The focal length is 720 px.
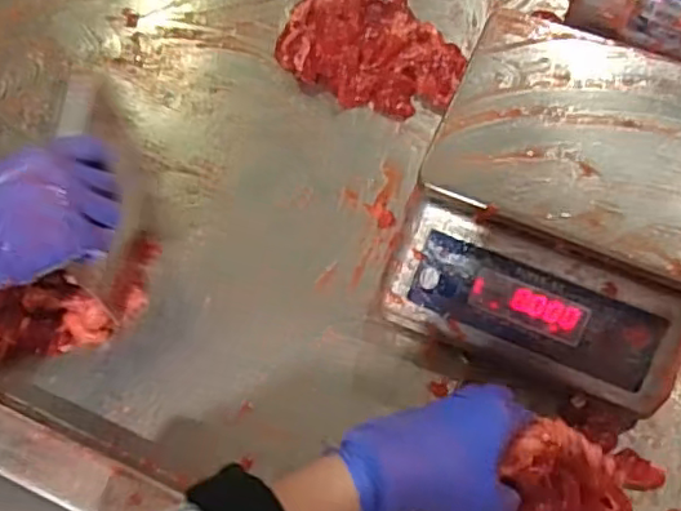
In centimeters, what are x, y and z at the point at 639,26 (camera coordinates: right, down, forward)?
(28.3, -21.7, 65.4)

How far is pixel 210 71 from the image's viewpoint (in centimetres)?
70.8

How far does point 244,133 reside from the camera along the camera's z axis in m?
0.677

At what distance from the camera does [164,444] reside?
0.555m

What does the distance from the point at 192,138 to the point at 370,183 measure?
0.565 ft

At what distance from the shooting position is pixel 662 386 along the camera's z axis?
0.516 m

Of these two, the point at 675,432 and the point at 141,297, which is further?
the point at 141,297

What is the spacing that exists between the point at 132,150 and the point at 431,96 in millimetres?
278

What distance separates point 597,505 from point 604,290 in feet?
0.484

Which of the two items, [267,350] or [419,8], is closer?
[267,350]

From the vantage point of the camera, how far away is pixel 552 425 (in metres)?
0.467

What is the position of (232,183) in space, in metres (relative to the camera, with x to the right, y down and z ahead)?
(-0.096, -0.065, 0.650)

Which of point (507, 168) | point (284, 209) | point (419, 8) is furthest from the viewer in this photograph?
point (419, 8)

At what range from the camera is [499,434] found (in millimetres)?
419

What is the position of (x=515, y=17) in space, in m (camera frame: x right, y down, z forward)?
(0.148, -0.201, 0.589)

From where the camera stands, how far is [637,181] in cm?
50.3

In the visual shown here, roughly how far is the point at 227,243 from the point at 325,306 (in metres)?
0.102

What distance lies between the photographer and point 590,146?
0.513 metres

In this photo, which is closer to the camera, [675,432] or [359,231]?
[675,432]

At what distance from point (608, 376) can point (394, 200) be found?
0.747 ft

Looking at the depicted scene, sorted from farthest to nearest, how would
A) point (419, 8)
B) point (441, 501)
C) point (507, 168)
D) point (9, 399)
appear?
point (419, 8)
point (9, 399)
point (507, 168)
point (441, 501)

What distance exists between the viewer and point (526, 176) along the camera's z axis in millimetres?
508

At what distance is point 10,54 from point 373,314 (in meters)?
0.447
